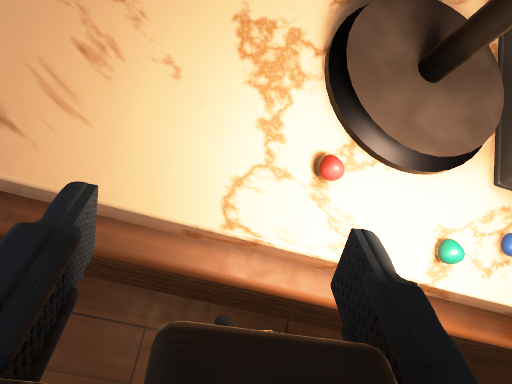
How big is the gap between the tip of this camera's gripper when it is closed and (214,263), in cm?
19.2

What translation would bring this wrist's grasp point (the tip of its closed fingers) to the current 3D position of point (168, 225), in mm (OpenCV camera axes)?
(-52, 7, 153)

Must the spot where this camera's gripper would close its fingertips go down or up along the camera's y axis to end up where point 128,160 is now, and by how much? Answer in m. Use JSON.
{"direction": "up", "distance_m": 0.039}

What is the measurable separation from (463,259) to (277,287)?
0.15m

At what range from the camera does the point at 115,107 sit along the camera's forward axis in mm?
302

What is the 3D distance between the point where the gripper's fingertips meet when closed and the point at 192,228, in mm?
149

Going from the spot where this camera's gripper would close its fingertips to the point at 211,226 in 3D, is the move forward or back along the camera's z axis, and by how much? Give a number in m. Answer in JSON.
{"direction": "forward", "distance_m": 0.143}

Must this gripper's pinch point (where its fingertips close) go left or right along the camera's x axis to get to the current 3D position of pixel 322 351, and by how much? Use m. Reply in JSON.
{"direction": "right", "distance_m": 0.021}

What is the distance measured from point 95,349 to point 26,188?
2.460 feet

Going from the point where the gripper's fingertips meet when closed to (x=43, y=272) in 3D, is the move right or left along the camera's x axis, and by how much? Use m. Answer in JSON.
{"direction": "left", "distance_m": 0.039}

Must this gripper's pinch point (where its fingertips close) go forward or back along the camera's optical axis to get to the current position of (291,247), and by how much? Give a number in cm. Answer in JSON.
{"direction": "forward", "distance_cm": 15.4}

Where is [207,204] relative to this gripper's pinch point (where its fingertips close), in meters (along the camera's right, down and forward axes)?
(-0.023, -0.008, 0.146)

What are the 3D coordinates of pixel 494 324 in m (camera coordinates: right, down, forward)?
(0.224, 0.125, 0.397)

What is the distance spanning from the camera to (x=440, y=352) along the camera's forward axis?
0.345 ft

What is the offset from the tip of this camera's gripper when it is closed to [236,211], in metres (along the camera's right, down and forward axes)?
(-0.002, -0.003, 0.150)

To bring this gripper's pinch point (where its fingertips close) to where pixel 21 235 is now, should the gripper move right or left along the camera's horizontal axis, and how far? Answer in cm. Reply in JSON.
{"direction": "left", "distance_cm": 4.9}

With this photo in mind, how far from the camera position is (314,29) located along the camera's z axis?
1.195ft

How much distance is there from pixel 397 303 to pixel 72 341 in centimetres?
95.1

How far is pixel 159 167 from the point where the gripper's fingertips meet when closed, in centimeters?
15.8

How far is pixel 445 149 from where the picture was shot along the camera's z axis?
334 millimetres
